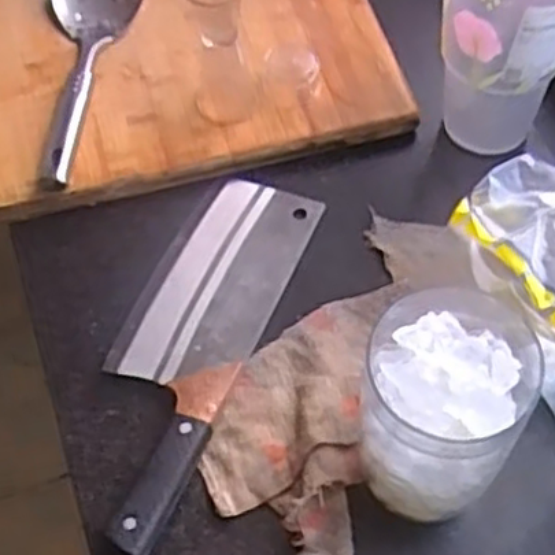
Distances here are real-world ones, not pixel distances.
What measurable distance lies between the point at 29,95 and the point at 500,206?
39.0cm

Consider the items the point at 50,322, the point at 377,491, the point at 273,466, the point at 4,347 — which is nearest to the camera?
the point at 377,491

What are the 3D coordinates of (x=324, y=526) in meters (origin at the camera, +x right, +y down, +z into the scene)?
(0.027, 0.147, 0.521)

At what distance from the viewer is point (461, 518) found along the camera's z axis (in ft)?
1.738

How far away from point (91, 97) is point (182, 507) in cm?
32.4

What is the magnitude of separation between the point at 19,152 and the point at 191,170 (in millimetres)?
124

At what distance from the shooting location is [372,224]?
2.121ft

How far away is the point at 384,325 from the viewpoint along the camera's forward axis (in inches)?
17.73

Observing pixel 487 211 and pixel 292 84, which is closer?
pixel 487 211

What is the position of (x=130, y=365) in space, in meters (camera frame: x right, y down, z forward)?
(-0.095, 0.057, 0.592)

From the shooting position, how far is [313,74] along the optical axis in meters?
0.685

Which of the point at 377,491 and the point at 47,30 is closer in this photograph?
the point at 377,491

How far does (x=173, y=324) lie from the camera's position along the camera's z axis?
0.611 metres

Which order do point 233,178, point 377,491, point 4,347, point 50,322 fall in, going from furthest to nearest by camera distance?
point 4,347 > point 233,178 > point 50,322 > point 377,491

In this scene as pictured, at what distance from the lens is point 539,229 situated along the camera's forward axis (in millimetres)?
492

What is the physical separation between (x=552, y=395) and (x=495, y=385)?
3.1 cm

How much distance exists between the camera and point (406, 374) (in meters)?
0.449

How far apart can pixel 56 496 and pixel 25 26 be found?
0.773 metres

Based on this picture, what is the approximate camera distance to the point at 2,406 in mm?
1528

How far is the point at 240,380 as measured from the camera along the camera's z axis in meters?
0.578

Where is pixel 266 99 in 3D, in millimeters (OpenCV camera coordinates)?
(-7, -133, 697)

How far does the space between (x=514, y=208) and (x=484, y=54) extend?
15.5 cm

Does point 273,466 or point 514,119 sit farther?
point 514,119
